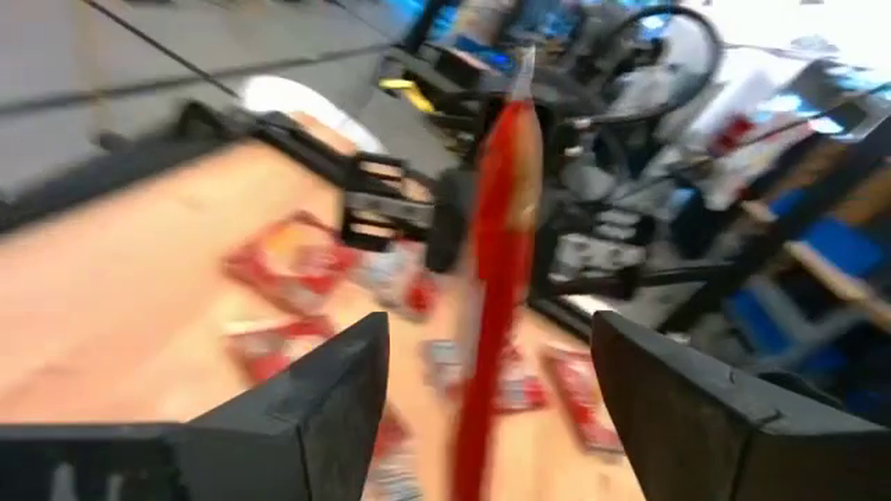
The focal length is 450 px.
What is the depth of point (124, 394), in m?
0.332
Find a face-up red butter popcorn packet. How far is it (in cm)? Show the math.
Position in the image: (293, 262)
Endpoints: (258, 233), (330, 292)
Apparent size = √((330 − 258)² + (292 − 233)²) = 93 px
Actual size ≈ 10.6 cm
Depth = focal length × actual size / apparent size = 450 × 10.6 / 93 = 51.3 cm
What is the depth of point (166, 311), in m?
0.400
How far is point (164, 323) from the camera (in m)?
0.390
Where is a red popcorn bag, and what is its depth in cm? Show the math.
Position in the image: (567, 363)
Endpoints: (563, 349), (598, 449)
Apparent size = √((598 − 563)² + (449 − 349)²) = 106 px
Actual size ≈ 15.2 cm
Depth = focal length × actual size / apparent size = 450 × 15.2 / 106 = 64.5 cm
